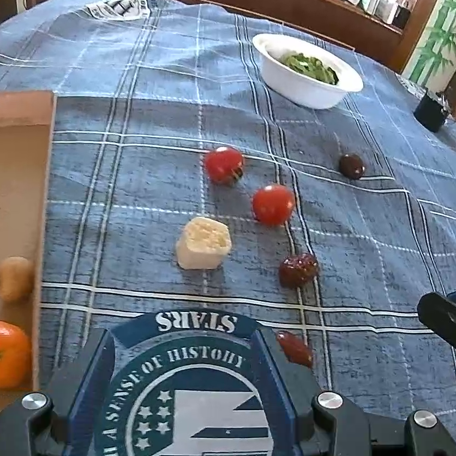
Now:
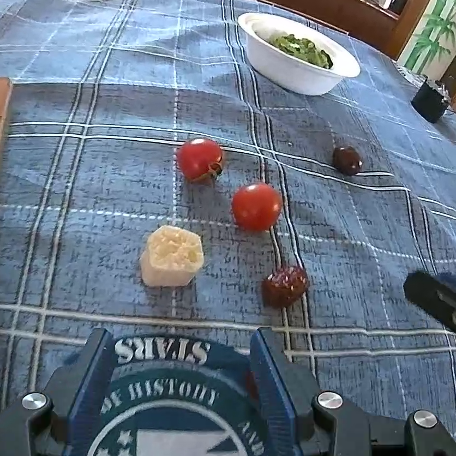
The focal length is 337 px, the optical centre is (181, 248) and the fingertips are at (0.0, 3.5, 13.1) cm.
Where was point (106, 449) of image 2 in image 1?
[147, 406]
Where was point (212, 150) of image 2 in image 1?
[234, 157]
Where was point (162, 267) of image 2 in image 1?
[196, 250]
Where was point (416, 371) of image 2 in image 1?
[418, 349]
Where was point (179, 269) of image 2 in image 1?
[211, 252]
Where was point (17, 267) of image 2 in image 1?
[68, 252]
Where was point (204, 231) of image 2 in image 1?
[229, 224]
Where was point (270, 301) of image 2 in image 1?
[287, 283]
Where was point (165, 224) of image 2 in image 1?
[196, 217]
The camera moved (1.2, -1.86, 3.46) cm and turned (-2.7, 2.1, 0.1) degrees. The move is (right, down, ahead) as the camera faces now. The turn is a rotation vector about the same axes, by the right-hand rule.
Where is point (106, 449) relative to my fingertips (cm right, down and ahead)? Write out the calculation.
Match in image 1: (147, 406)
Lens distortion: too large to triangulate
Estimated depth: about 14.1 cm
Right of the camera: about -3.7 cm
Down from the camera: about 9.8 cm
Offset = (right, down, depth) - fingertips = (-3.7, 9.8, 14.1) - (0.0, 3.5, 13.1) = (-3.7, 6.3, 1.0) cm
Between the fingers? no
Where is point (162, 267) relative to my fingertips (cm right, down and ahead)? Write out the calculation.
Match in image 1: (196, 250)
Lens distortion: small
Without the rotation = (196, 250) rotated by (2.7, -2.1, -0.1) degrees = (184, 234)
Parallax in y = 234 - 267 = -33 px
Pixels from centre = 234 - 248 = -14 px
Depth = (focal length * move down - pixels from centre * move ahead) / parallax = (337 * (-1.86) - (-14) * 3.46) / (-33) = (-626.82 - (-48.44)) / (-33) = -578.38 / (-33) = 17.5 cm
Right of the camera = (x - centre x) * depth / focal length = (162 - 181) * 17.5 / 337 = -1.0 cm
Down from the camera = (y - centre y) * depth / focal length = (267 - 248) * 17.5 / 337 = 1.0 cm
Offset = (right, down, depth) - fingertips = (-1.0, 1.0, 17.5) - (0.0, 3.5, 13.1) = (-1.0, -2.5, 4.4) cm
Between the fingers? no
